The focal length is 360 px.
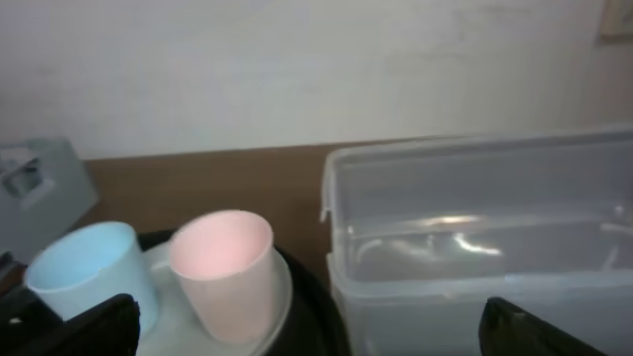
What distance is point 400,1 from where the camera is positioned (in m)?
0.524

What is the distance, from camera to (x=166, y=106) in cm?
62.5

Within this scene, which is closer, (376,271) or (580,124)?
(376,271)

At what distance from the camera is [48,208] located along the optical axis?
442 mm

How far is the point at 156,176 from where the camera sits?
0.594m

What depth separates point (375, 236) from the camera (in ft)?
1.267

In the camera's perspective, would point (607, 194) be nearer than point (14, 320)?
No

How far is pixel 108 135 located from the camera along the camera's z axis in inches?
25.93

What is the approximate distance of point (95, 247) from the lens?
0.295 meters

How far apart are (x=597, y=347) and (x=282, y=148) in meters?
0.507

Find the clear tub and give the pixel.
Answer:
(499,250)

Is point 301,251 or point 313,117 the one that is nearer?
point 301,251

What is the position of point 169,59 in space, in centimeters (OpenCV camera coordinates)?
(-24.3, -19.6, 58.5)

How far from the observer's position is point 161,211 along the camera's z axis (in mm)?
493

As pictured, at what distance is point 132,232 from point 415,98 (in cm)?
46.9

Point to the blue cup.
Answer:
(88,274)

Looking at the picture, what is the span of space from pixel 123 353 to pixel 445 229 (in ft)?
1.153

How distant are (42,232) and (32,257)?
3.2 cm

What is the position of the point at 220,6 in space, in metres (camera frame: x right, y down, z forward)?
(-0.146, -0.261, 0.542)
